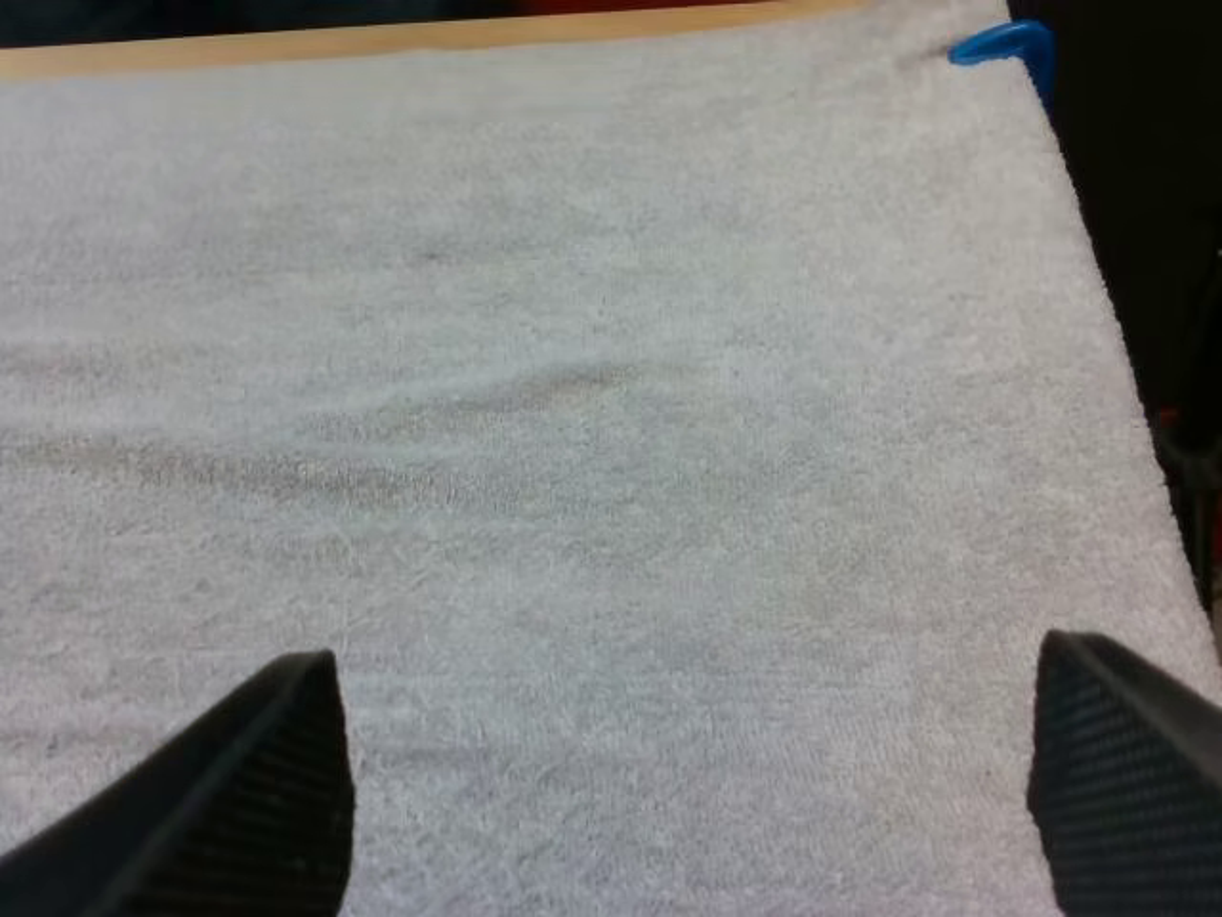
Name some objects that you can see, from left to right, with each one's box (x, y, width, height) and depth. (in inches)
white towel: [0, 0, 1218, 917], 16.8 in
blue plastic clamp: [947, 19, 109, 92], 23.3 in

